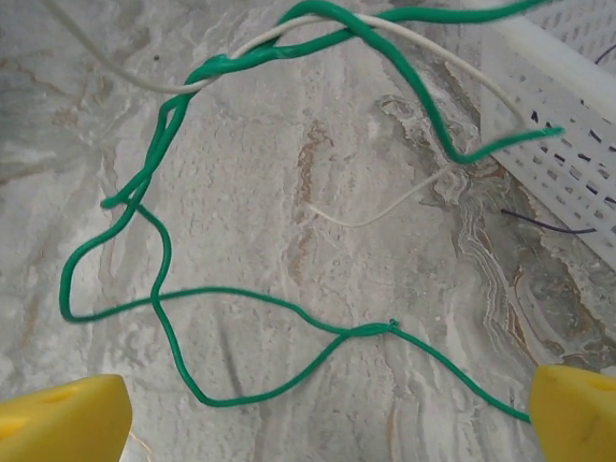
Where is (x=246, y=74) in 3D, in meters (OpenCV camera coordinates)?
(-0.047, -0.119, 0.322)

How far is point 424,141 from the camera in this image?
0.277m

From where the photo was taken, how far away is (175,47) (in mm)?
343

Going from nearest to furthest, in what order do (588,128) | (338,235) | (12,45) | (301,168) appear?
(588,128), (338,235), (301,168), (12,45)

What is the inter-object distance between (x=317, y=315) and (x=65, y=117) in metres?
0.232

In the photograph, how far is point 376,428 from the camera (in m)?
0.182

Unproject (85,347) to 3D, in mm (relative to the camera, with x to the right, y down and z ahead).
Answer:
(-108, 57, 207)

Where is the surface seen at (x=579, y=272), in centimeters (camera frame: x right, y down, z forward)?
(14.7, 2.2, 21.9)

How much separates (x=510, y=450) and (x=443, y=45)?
0.295 m

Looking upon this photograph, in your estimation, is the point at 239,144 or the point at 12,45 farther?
the point at 12,45

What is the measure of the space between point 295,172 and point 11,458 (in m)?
0.217

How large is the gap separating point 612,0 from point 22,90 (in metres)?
0.409

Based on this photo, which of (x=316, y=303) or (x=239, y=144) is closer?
(x=316, y=303)

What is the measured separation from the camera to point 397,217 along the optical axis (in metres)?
0.244

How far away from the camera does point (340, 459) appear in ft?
0.576

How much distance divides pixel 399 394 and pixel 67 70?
0.334 metres

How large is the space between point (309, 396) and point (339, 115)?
18.9cm

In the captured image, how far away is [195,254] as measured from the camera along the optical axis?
0.234m

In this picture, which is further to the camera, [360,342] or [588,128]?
[360,342]

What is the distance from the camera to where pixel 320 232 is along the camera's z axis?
0.240 metres

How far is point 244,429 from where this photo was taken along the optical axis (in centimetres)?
18.4

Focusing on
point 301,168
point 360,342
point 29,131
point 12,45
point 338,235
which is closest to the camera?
point 360,342

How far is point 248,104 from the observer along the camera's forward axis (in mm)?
302
